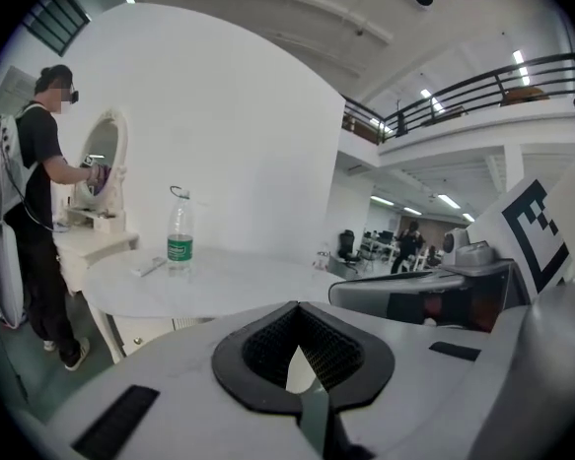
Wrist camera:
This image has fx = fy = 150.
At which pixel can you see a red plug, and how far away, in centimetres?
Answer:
not found
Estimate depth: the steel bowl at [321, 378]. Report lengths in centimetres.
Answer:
no steel bowl visible
What's the camera's distance to point [381, 223]? Report lengths in centimetres.
Answer:
around 497.4 cm
Point to any table, then give the depth in centimetres.
Answer:
[222, 279], 55.6 cm
